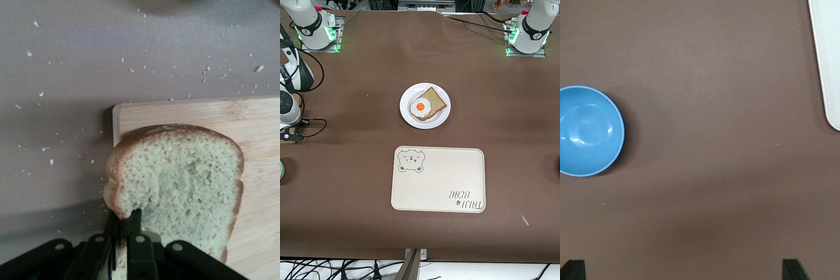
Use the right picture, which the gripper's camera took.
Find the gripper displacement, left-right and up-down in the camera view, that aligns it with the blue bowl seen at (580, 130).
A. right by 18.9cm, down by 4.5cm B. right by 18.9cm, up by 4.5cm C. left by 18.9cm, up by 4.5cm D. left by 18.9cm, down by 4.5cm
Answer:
C
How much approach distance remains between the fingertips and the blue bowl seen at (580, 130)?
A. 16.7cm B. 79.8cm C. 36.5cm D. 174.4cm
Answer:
C
